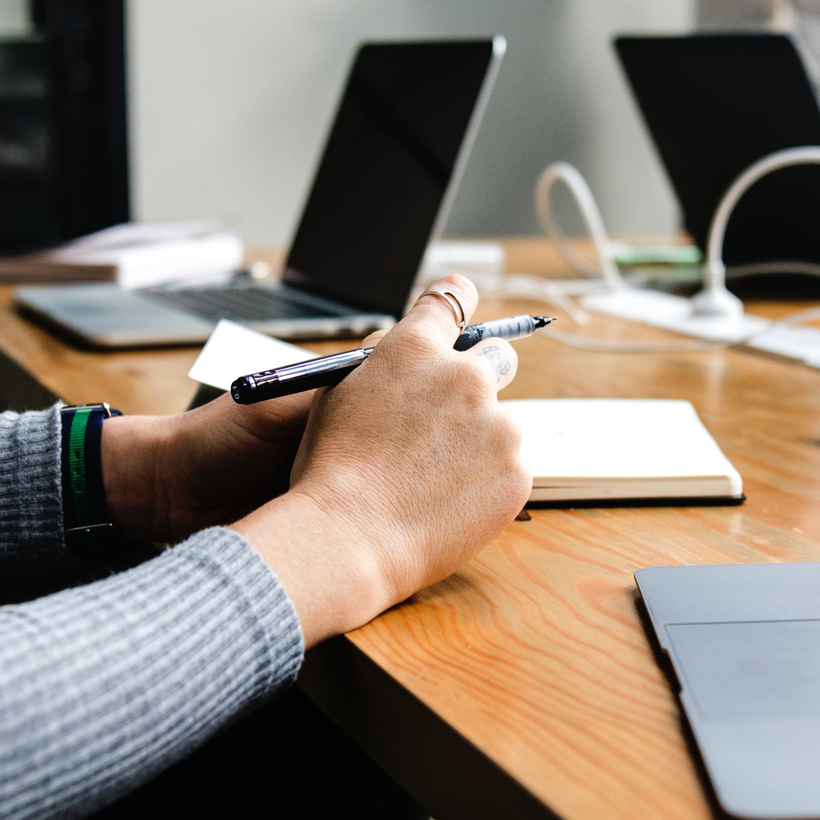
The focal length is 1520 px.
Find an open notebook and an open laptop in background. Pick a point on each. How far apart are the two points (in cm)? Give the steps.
Open notebook: pixel (551, 434), depth ≈ 75.9 cm
Open laptop in background: pixel (337, 217), depth ≈ 117.3 cm
Gap across the image ≈ 24.1 cm
Depth gap = 117.3 − 75.9 = 41.4 cm
Total distance = √(gap across the image² + depth gap²) = √(24.1² + 41.4²) = 47.9 cm
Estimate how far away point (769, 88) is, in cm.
116.8
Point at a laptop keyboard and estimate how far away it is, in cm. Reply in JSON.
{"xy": [239, 304], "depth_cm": 110.9}
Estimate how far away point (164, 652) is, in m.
0.567
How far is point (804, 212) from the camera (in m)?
1.207
